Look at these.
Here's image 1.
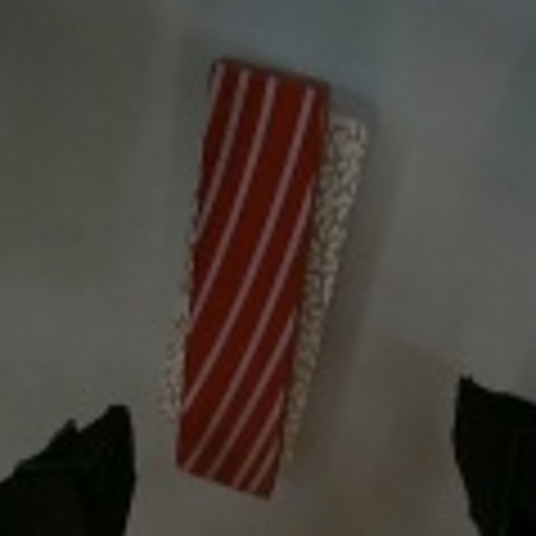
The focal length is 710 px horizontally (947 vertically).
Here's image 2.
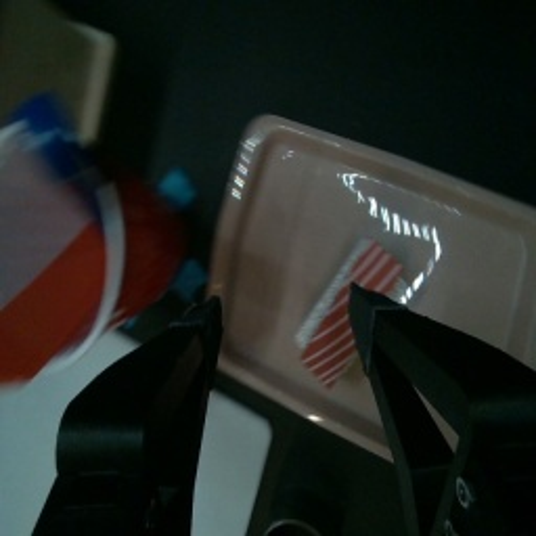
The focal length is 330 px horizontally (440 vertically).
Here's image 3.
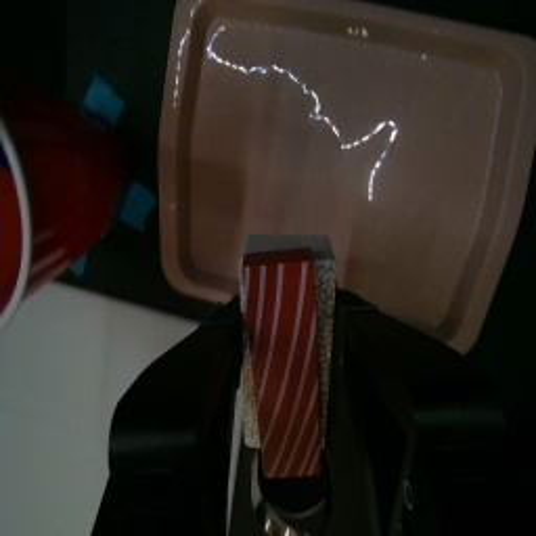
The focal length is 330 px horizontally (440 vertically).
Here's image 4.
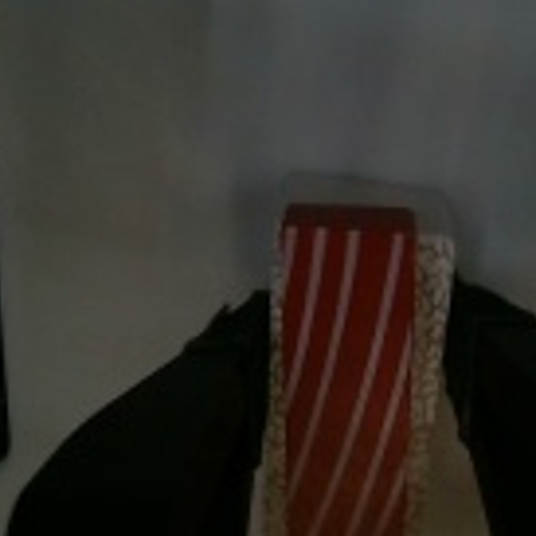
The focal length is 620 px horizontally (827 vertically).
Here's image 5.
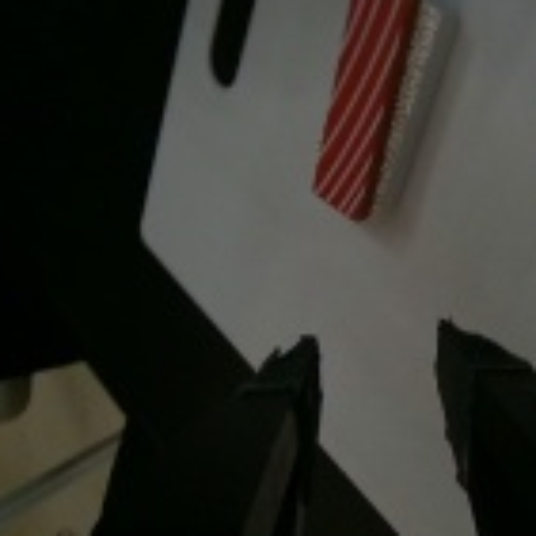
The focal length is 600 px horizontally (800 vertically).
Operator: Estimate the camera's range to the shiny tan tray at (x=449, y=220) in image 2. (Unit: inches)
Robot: 8.5
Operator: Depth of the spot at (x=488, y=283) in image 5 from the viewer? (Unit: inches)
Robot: 9.8
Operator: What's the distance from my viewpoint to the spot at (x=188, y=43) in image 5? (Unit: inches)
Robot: 14.2
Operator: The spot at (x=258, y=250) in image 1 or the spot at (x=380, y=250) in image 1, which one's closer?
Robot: spot at (x=258, y=250) in image 1
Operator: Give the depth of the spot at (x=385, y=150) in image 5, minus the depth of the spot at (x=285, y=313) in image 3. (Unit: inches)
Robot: 5.7
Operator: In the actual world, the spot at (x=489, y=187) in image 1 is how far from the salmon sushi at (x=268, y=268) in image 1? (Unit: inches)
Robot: 2.3
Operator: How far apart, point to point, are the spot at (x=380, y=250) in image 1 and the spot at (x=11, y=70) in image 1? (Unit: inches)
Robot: 4.5
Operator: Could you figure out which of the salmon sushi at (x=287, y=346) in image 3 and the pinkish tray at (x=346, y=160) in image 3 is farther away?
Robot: pinkish tray
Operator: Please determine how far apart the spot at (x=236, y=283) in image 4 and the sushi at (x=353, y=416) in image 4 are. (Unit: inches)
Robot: 1.9
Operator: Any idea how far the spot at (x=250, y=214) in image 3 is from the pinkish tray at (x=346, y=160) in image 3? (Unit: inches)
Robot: 2.6
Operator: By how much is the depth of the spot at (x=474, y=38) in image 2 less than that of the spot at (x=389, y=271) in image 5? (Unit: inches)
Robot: 2.9
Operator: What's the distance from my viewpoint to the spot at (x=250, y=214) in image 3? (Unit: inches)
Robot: 8.4
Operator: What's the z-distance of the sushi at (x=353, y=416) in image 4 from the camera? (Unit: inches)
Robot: 4.9
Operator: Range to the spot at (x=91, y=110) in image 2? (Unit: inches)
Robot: 11.0
